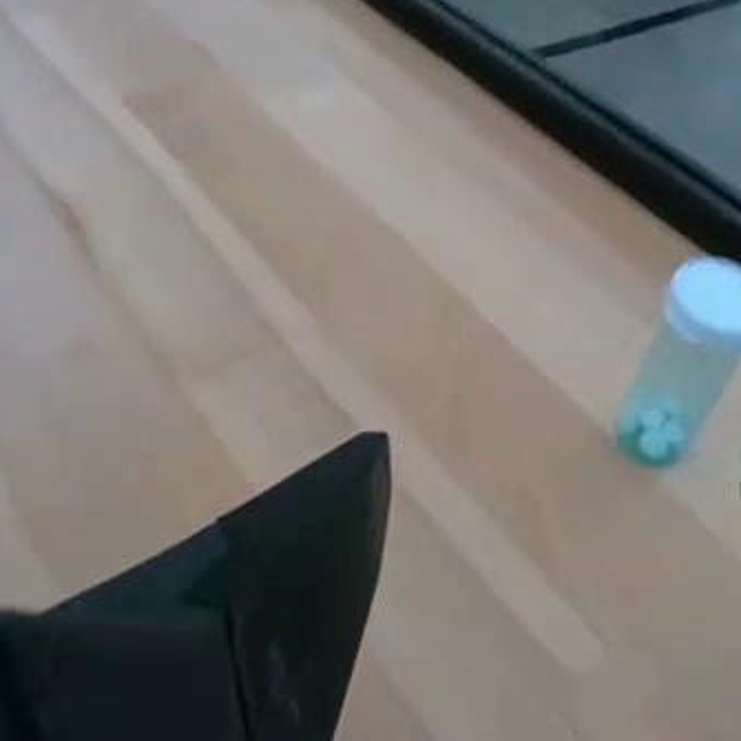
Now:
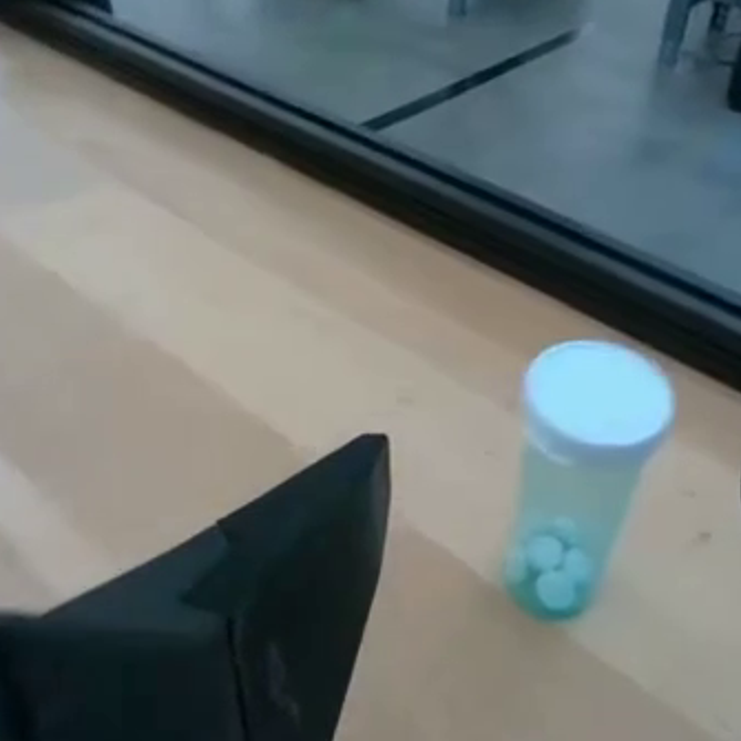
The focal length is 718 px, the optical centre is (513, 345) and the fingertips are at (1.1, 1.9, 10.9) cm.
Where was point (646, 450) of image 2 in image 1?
out of view
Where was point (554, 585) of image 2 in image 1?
[653, 440]
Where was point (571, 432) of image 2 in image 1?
[701, 318]
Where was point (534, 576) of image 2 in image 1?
[640, 431]
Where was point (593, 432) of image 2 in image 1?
[717, 322]
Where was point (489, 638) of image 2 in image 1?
[596, 476]
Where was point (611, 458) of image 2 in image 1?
[722, 346]
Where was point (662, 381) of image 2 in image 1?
out of view
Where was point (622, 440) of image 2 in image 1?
[737, 329]
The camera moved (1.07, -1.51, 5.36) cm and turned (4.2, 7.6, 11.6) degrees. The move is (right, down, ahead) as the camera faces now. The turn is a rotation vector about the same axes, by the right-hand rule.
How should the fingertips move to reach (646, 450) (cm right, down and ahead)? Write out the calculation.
In image 1: out of view, so can't triangulate
Depth by eye ~ 12.6 cm
Right of the camera = (x - centre x) * depth / focal length = (646 - 513) * 12.6 / 718 = 2.3 cm
Down from the camera = (y - centre y) * depth / focal length = (450 - 345) * 12.6 / 718 = 1.8 cm
From the fingertips = (right, down, depth) - fingertips = (2.3, 1.8, 12.6) - (1.1, 1.9, 10.9) = (1.2, -0.1, 1.7) cm
Between the fingers? no
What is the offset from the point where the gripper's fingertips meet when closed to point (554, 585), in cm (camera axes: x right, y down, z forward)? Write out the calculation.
In image 1: (653, 440)
Lens distortion: small
With the camera's turn undone = (653, 440) rotated by (-4.2, -7.6, -11.6) degrees = (579, 471)
Parallax in y = 471 - 585 = -114 px
Pixels from centre = 471 - 345 = 126 px
Depth = (focal length * move down - pixels from centre * move ahead) / parallax = (718 * (-1.51) - 126 * 5.36) / (-114) = (-1084.18 - 675.36) / (-114) = -1759.54 / (-114) = 15.4 cm
Right of the camera = (x - centre x) * depth / focal length = (554 - 513) * 15.4 / 718 = 0.9 cm
Down from the camera = (y - centre y) * depth / focal length = (585 - 345) * 15.4 / 718 = 5.1 cm
From the fingertips = (right, down, depth) - fingertips = (0.9, 5.1, 15.4) - (1.1, 1.9, 10.9) = (-0.2, 3.2, 4.5) cm
Between the fingers? no
